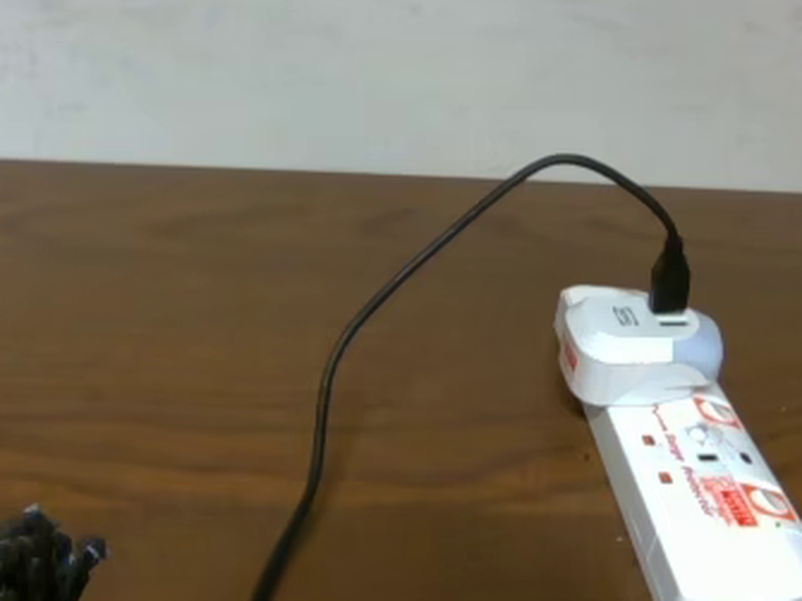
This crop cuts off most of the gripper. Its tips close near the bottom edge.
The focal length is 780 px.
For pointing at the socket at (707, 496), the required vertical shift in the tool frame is down.
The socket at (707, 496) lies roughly 24.4 cm from the fingertips.
